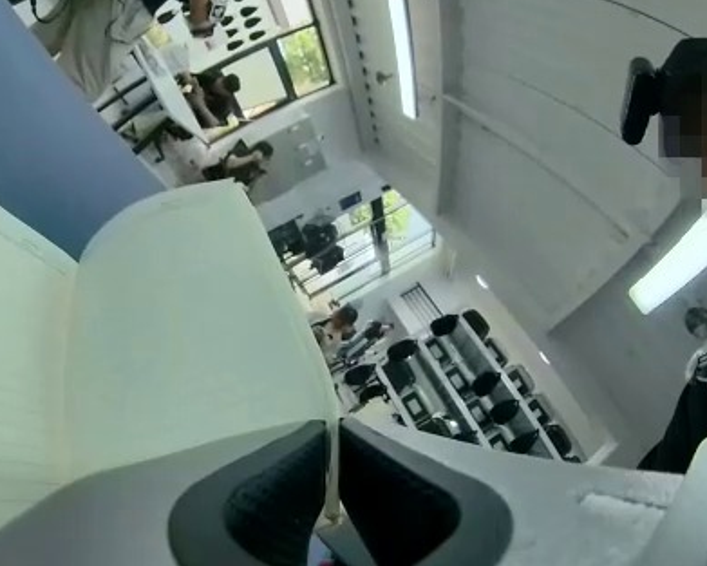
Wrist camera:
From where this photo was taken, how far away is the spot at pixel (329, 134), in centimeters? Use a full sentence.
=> The camera sees the spot at pixel (329, 134) at a depth of 435.4 centimeters.
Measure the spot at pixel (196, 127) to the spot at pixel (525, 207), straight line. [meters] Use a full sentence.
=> From the spot at pixel (196, 127) to the spot at pixel (525, 207) it is 2.873 meters.
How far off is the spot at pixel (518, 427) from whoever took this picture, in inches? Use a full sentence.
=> The depth of the spot at pixel (518, 427) is 79.6 inches.
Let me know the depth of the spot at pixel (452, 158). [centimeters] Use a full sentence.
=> Relative to the camera, the spot at pixel (452, 158) sits at a depth of 300.2 centimeters.
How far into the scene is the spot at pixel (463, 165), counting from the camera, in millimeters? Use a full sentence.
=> The distance from the camera to the spot at pixel (463, 165) is 2959 millimeters.
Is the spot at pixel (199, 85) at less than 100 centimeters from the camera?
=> no
